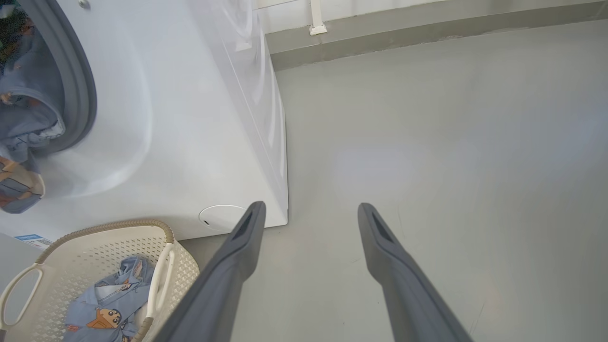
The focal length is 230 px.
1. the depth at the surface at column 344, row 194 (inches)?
20.3 in.
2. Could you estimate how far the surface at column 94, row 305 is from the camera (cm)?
38.8 cm.
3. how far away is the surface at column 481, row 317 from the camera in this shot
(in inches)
13.3 in.
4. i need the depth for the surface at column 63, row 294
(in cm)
39.9 cm.
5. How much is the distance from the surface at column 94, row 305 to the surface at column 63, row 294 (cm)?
7.3 cm.
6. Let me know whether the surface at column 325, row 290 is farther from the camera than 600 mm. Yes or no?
No.
